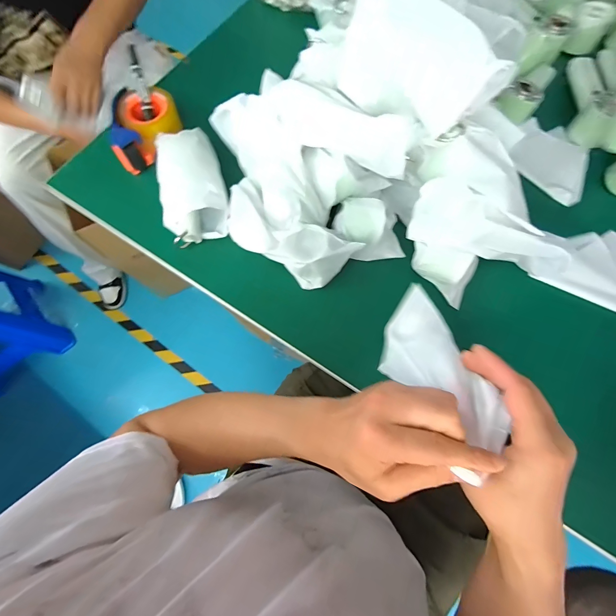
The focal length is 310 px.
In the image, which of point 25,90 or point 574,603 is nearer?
point 574,603

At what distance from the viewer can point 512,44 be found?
46.9cm

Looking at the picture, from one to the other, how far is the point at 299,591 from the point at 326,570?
4.3 cm

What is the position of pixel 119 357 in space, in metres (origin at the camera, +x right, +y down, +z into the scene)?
(-0.773, 0.201, 1.277)

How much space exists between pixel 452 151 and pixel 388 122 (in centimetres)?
9.8

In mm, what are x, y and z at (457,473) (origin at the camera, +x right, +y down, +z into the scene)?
(107, 119, 223)

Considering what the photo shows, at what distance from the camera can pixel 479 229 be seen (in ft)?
1.307

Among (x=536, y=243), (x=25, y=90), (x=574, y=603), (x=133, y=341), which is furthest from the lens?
(x=133, y=341)

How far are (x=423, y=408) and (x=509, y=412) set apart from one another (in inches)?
3.04

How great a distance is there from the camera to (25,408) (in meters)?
1.216

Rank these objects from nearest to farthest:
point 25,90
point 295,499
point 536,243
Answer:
point 295,499, point 536,243, point 25,90

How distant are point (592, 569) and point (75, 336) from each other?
65.02 inches

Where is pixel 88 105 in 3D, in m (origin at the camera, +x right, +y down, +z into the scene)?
(-0.484, -0.446, 0.686)

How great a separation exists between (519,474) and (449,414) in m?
0.069

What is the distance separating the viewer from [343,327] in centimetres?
57.9

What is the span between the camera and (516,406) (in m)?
0.247

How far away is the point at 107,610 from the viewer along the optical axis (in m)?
0.179

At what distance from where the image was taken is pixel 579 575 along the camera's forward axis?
0.525m

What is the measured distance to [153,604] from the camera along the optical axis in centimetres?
18.9

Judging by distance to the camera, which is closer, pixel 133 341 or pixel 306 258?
pixel 306 258

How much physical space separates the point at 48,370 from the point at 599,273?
5.576 ft

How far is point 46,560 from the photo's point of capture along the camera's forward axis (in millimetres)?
190

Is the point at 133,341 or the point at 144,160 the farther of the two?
the point at 133,341
